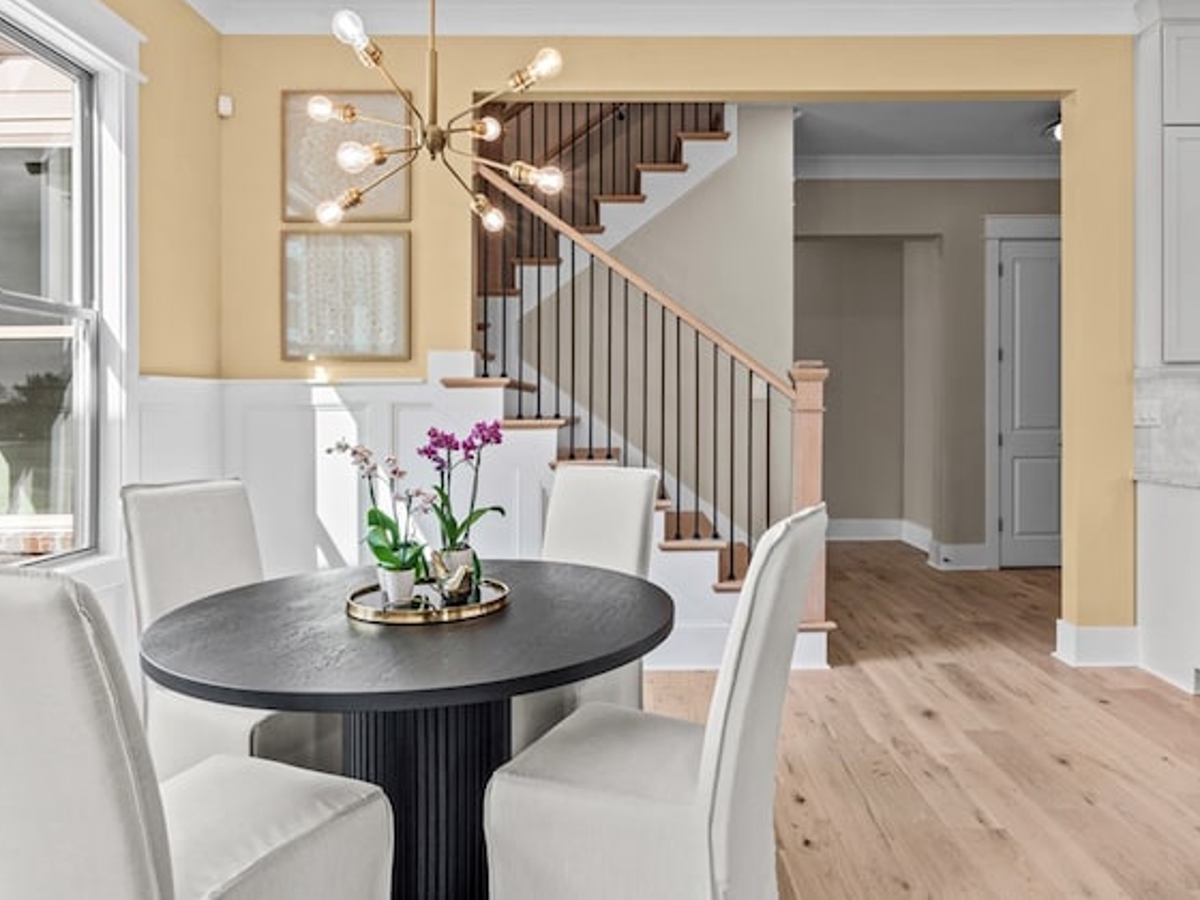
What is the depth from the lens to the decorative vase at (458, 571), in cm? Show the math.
Edge pixels: (455, 547), (455, 606)
True span across the view ≈ 13.2 cm
Apparent span = 606 − 547 = 59 px
Focal length ≈ 900 px
Depth = focal length × true span / apparent span = 900 × 13.2 / 59 = 201.4 cm
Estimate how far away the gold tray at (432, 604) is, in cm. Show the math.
Edge pixels: (345, 606), (508, 599)
True span across the view ≈ 35.0 cm
Apparent span = √((508 − 345)² + (606 − 599)²) = 163 px
Depth = focal length × true span / apparent span = 900 × 35.0 / 163 = 193.3 cm
